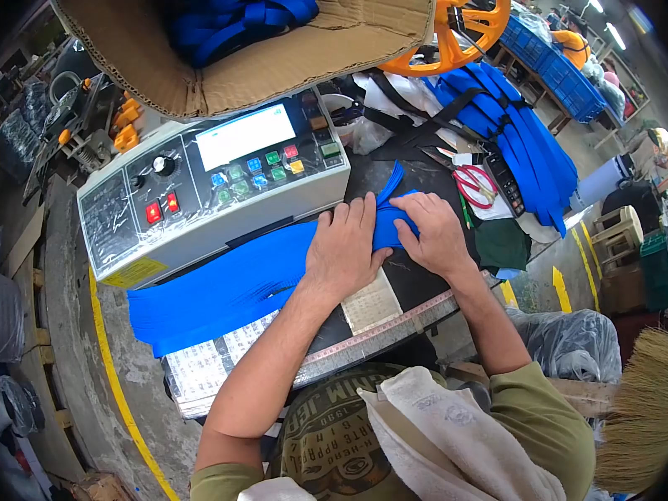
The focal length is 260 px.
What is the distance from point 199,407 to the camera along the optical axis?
31.7 cm

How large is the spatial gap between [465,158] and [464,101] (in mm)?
152

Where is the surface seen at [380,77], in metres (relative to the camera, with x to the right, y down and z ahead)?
(0.111, -0.414, 0.501)

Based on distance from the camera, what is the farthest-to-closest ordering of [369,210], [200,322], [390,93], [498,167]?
[390,93]
[498,167]
[369,210]
[200,322]

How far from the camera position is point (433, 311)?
39.2 centimetres

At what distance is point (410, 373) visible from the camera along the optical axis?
242 mm

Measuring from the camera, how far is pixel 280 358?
0.966ft

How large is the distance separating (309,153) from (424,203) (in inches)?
7.46

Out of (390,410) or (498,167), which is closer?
(390,410)

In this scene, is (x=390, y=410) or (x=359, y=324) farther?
(x=359, y=324)

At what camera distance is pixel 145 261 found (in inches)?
11.16

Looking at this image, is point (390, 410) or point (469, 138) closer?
point (390, 410)

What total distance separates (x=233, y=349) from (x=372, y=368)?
23.6 cm

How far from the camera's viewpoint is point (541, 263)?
112.5 centimetres

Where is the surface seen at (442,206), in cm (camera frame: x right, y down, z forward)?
(17.2, -7.0, 37.4)

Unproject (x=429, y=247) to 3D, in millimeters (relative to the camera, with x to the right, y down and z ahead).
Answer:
(142, -5, 363)

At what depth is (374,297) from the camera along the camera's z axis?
0.395m

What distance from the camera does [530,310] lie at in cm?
107.4

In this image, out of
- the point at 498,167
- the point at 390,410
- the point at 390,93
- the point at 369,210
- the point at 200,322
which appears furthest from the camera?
the point at 390,93

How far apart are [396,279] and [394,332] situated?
0.282 feet

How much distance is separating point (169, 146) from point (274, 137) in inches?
5.59

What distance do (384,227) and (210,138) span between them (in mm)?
293

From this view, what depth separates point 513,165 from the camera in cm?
41.8
